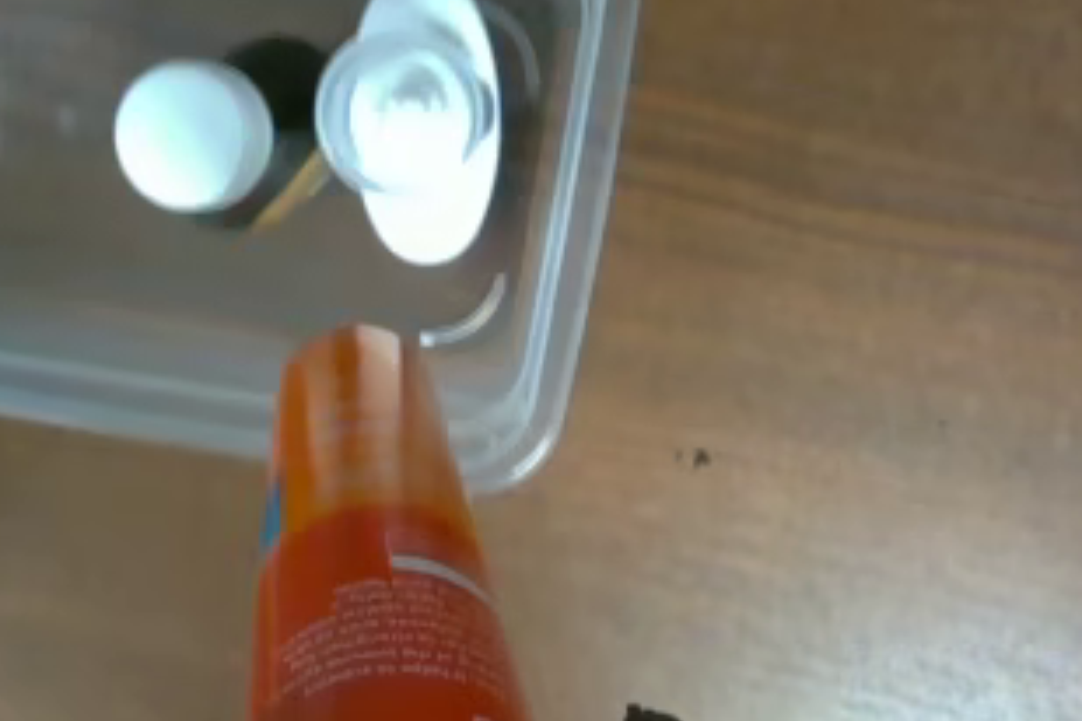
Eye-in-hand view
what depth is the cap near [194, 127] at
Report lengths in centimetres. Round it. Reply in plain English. The distance from the camera to the cap near [194, 127] is 23 centimetres.
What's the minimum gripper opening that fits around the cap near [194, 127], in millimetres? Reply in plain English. The real width of the cap near [194, 127] is roughly 32 millimetres.
